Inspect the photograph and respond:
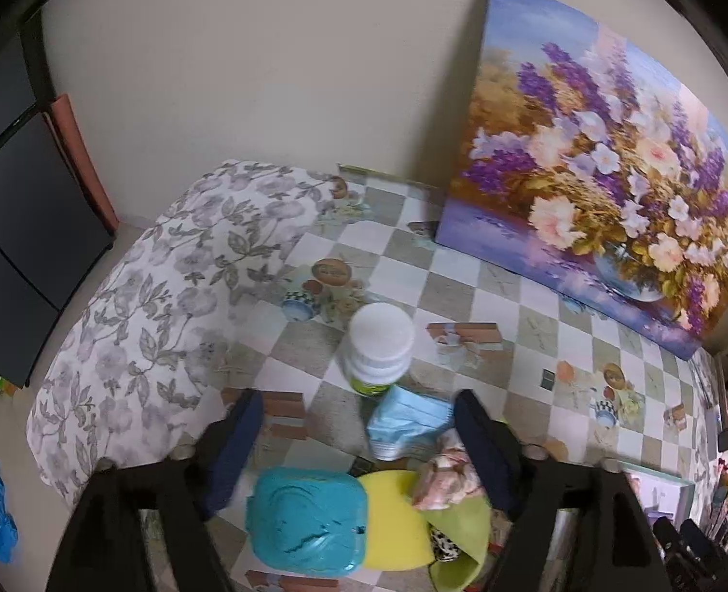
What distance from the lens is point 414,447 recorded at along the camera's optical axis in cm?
24.9

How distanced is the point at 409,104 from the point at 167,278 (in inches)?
17.74

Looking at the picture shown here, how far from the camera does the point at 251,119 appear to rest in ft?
1.592

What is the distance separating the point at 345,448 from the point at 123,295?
0.400m

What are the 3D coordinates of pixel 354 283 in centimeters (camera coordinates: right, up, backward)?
(-1.2, 1.5, -37.0)

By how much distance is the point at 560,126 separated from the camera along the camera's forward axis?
25.3cm

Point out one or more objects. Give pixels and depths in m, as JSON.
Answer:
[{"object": "folded blue face mask", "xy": [405, 423], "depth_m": 0.248}, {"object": "yellow-green cloth", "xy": [470, 531], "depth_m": 0.176}, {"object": "teal plastic case", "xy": [308, 519], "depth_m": 0.153}, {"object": "white-capped bottle", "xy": [380, 349], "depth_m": 0.212}, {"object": "crumpled pink floral fabric", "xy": [446, 480], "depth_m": 0.193}]

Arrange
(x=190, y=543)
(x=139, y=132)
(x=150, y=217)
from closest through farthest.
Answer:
(x=190, y=543), (x=139, y=132), (x=150, y=217)

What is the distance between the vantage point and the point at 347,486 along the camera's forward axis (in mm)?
171

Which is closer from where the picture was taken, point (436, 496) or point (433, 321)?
point (436, 496)

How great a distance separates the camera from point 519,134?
0.283m

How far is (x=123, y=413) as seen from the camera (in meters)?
0.253

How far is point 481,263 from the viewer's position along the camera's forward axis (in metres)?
0.398

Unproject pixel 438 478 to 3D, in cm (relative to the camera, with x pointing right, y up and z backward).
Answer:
(6.1, -14.4, -19.7)

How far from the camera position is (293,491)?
163mm

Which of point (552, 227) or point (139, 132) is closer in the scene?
point (552, 227)

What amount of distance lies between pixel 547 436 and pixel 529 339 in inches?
4.90

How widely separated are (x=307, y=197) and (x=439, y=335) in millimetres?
310
